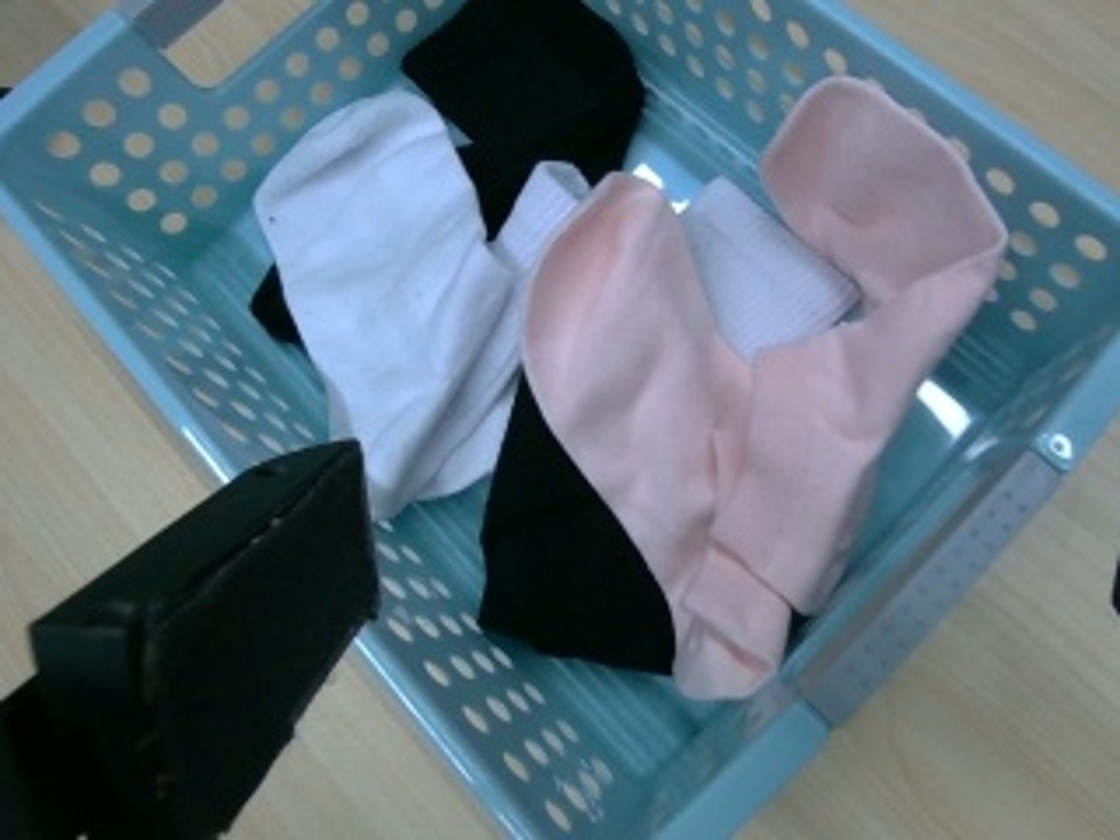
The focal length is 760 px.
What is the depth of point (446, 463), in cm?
25.6
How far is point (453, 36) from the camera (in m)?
0.310
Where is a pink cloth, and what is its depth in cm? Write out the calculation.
Position in the image: (722, 446)
Endpoints: (542, 267), (884, 444)
Span in pixels = sqrt((884 - 542)**2 + (444 - 267)**2) = 385 px
True span ~ 11.4 cm
Distance from the camera = focal length * true span / span in pixels = 760 * 11.4 / 385 = 22.5 cm
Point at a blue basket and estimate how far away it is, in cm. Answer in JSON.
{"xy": [120, 155], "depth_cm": 25.8}
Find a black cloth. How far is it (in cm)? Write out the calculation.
Position in the image: (523, 75)
Endpoints: (461, 129), (626, 43)
Span in pixels = sqrt((626 - 461)**2 + (129 - 43)**2) = 186 px
True span ~ 7.3 cm
Distance from the camera = focal length * true span / span in pixels = 760 * 7.3 / 186 = 29.8 cm
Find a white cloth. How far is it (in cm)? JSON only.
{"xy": [404, 292], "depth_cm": 25.9}
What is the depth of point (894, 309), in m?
0.212
